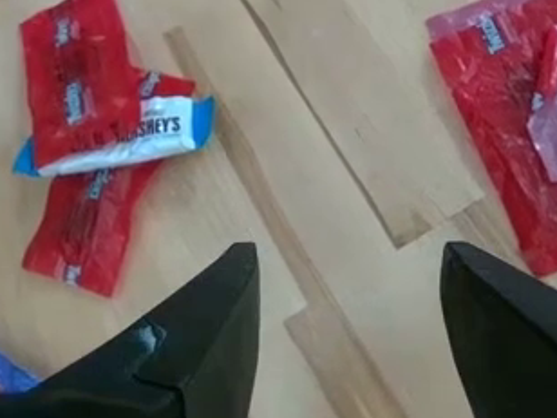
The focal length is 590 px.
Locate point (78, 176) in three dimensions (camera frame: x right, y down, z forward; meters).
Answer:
(-0.094, -0.016, 0.283)

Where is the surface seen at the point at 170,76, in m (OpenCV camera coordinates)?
(-0.053, -0.065, 0.290)

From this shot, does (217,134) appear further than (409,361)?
Yes

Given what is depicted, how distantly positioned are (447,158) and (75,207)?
17.2 centimetres

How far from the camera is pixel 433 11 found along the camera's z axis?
26.2 cm

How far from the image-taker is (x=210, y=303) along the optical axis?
0.079 metres

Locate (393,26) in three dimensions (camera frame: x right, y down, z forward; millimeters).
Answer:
(53, -85, 266)

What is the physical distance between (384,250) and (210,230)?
79 millimetres

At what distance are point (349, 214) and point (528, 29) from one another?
0.110 m

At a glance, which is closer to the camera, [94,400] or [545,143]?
[94,400]

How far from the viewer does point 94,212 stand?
0.277m

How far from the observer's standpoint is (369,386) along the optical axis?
0.238 meters

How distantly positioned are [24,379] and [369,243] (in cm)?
16.1

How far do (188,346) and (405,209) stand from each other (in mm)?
192

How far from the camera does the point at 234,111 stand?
0.915ft

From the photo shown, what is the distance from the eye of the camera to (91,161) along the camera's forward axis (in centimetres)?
26.6

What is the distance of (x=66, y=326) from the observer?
0.279 meters

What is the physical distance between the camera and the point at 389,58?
263mm

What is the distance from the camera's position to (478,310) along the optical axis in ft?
0.293

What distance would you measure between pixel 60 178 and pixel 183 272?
3.09 inches

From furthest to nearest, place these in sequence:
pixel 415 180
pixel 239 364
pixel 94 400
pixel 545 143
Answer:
pixel 415 180
pixel 545 143
pixel 239 364
pixel 94 400

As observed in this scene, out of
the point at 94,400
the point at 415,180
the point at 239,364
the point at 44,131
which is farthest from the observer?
the point at 44,131
